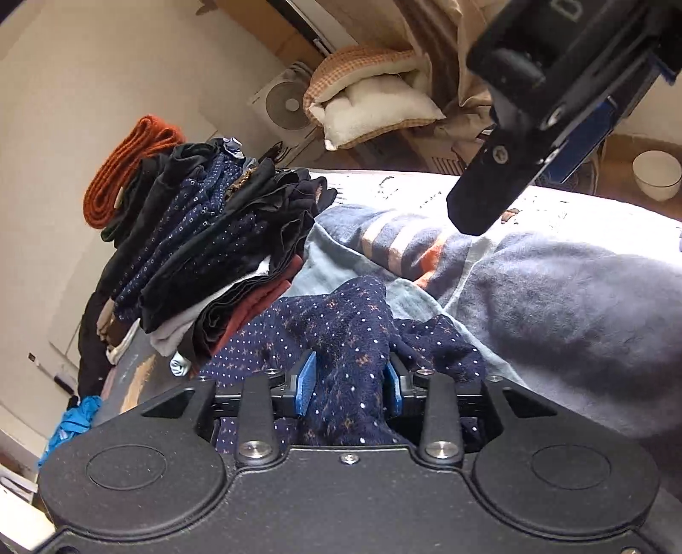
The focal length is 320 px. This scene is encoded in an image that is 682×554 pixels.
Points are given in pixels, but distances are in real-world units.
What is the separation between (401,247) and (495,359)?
0.441 feet

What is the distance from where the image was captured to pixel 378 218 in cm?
31.5

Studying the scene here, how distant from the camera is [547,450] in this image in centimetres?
5.4

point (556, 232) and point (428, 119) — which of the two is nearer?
point (556, 232)

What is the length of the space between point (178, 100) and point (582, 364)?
1867 millimetres

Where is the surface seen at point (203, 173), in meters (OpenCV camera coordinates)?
(-0.183, -0.136, 0.357)

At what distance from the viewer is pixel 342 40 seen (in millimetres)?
1105

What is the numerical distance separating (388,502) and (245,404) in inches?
1.89

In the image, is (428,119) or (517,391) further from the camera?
(428,119)

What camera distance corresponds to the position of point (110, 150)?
1.25 m

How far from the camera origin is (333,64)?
33.56 inches

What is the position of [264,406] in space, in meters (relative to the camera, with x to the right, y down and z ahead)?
(-0.022, 0.034, 0.079)

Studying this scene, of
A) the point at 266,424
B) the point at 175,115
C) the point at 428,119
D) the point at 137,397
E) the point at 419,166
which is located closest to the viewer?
the point at 266,424

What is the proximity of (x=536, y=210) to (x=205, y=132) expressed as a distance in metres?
1.68

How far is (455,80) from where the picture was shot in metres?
0.74

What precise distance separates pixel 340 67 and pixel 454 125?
0.39 m

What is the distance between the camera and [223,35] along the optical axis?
128.6cm

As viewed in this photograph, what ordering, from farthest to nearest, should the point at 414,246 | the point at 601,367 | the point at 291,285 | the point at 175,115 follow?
the point at 175,115 > the point at 291,285 > the point at 414,246 > the point at 601,367

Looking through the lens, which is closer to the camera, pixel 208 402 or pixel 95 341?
pixel 208 402

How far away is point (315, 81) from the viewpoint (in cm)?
86.9

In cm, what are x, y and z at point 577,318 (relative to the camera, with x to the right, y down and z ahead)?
(10.5, 1.7, 11.9)

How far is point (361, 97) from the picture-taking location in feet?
2.56

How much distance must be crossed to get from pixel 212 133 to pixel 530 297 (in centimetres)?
172.6
